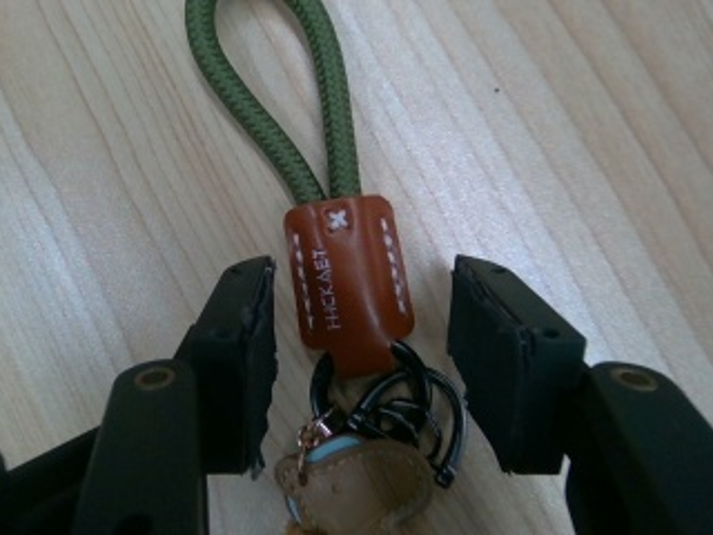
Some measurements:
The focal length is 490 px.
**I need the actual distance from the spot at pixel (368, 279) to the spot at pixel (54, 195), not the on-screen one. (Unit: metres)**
Roughly 0.084 m

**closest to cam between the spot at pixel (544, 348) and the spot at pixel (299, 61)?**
The spot at pixel (544, 348)

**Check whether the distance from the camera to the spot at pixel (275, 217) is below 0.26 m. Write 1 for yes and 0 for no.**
1

